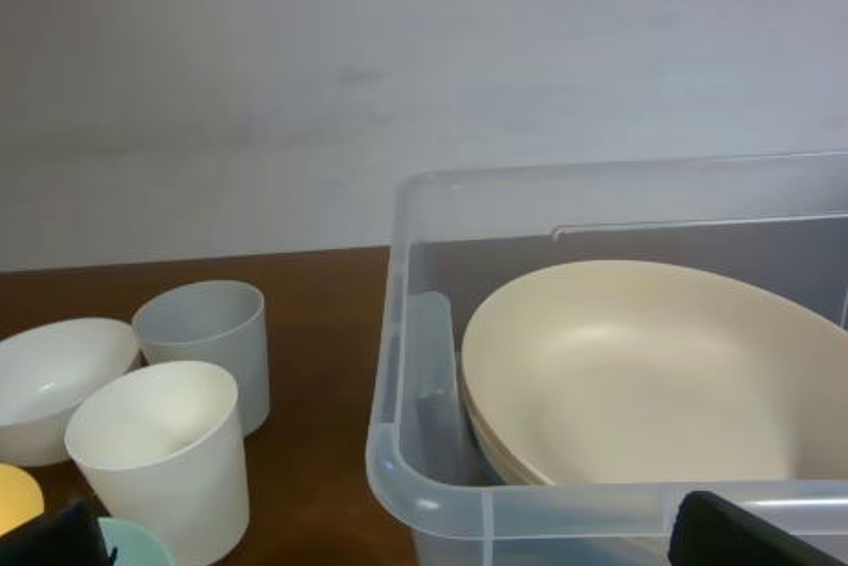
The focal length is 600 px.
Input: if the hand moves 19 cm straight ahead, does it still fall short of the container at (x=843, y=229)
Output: yes
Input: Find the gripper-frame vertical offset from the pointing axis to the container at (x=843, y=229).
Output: 4.0 cm down
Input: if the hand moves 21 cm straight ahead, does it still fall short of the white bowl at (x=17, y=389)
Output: yes
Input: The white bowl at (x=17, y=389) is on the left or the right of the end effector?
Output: left
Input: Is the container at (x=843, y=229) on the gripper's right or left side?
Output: right
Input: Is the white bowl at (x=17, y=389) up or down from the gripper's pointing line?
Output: down
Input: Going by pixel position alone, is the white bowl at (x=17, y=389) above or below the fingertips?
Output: above
